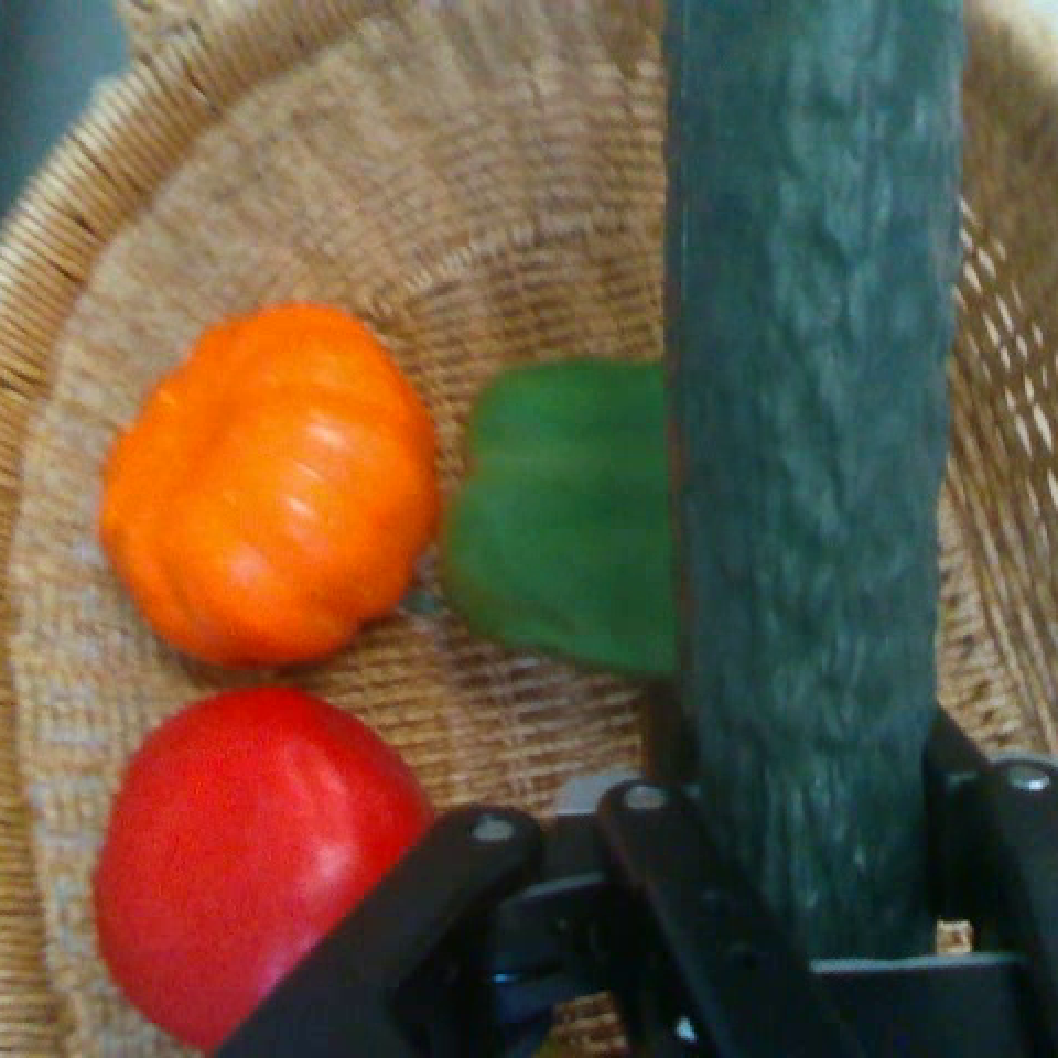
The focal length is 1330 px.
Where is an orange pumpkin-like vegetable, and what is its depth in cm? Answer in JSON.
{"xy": [267, 519], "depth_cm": 26.2}
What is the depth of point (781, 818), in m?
0.145
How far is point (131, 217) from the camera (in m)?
0.307
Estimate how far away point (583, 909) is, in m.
0.134
